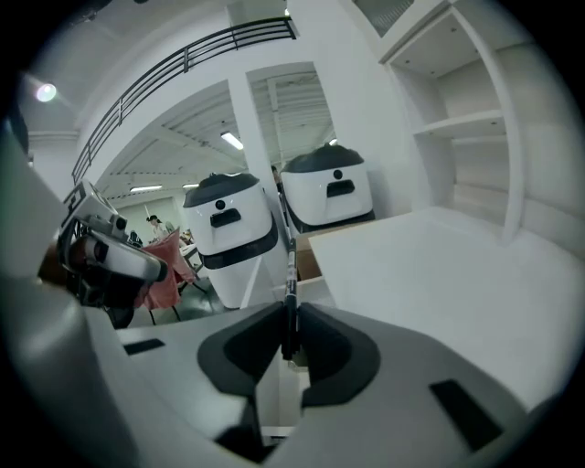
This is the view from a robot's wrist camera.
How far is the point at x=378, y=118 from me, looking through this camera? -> Roughly 608 millimeters
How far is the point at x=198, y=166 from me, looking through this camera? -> Roughly 3682 millimeters
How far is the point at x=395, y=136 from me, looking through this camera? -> Roughly 556 millimeters
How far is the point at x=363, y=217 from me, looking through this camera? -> Roughly 774 millimeters
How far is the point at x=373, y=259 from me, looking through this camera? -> Roughly 224 millimeters
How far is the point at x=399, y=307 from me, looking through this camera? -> Roughly 126 millimeters
